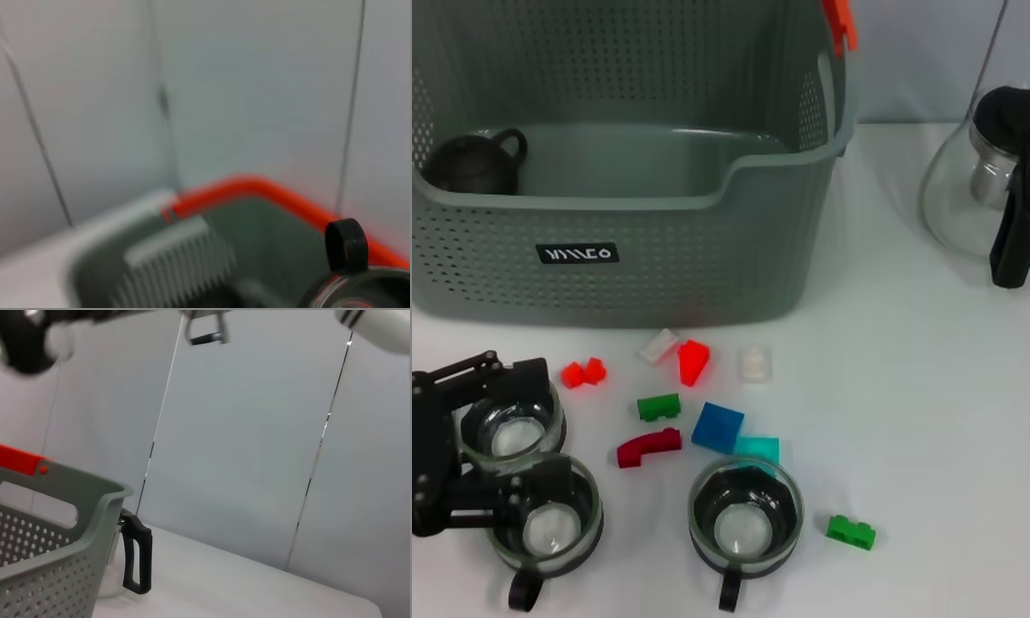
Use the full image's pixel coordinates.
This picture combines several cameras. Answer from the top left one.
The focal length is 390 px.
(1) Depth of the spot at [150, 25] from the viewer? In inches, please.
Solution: 26.1 inches
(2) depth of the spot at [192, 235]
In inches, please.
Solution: 19.3 inches
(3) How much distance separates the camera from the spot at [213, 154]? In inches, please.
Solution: 25.9 inches
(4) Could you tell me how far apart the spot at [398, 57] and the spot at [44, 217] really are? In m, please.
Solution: 0.675 metres
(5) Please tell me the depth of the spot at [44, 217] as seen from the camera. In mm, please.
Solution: 759 millimetres
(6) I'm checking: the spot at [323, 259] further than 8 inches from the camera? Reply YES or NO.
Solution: YES
